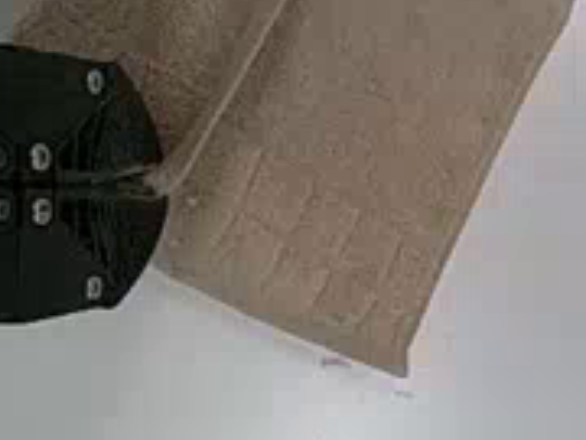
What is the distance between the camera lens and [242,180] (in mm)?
300

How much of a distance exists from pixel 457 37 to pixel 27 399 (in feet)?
0.807

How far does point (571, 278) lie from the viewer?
414 mm

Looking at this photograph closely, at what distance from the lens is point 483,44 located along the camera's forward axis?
1.145ft

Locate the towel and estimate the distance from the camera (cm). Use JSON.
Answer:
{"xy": [402, 37], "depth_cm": 32.3}

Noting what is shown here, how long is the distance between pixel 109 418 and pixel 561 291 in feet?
0.855

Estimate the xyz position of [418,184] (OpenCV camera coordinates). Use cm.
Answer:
(6.2, -1.8, 34.3)

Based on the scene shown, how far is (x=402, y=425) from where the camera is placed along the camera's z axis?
1.229 ft

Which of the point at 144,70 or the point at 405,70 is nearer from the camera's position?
the point at 144,70

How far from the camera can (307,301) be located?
32.5 centimetres

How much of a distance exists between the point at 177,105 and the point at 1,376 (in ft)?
0.403

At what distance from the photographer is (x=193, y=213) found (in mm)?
297

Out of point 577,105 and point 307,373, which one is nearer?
point 307,373

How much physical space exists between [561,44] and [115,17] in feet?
0.821

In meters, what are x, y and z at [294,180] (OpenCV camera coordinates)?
(0.002, -0.017, 0.310)

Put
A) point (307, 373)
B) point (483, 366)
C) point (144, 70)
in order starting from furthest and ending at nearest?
point (483, 366), point (307, 373), point (144, 70)

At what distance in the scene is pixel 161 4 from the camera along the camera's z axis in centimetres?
26.0

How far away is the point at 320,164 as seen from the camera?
315 mm
